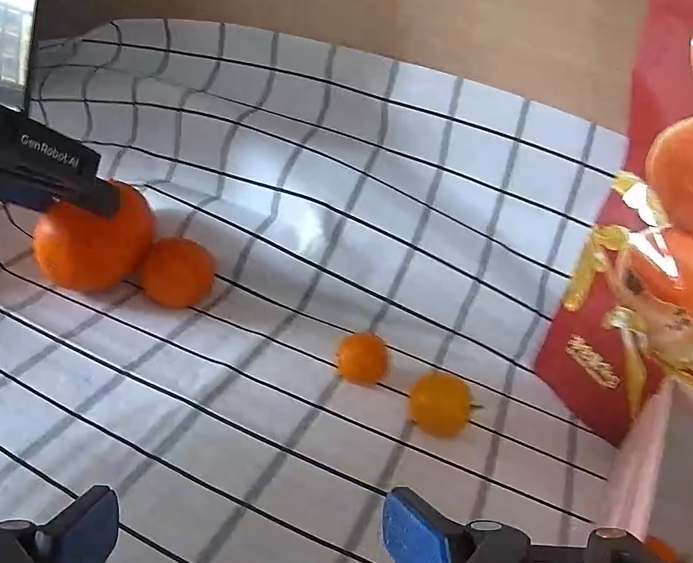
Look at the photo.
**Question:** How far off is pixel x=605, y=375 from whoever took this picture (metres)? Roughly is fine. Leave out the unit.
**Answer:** 0.31

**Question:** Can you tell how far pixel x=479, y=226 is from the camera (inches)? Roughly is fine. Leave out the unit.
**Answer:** 15

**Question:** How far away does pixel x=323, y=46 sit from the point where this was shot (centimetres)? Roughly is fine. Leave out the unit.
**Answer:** 39

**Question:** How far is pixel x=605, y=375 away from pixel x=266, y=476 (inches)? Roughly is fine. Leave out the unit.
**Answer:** 8

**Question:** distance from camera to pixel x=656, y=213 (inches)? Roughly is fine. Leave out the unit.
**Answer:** 11

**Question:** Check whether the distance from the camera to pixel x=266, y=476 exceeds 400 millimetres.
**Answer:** no

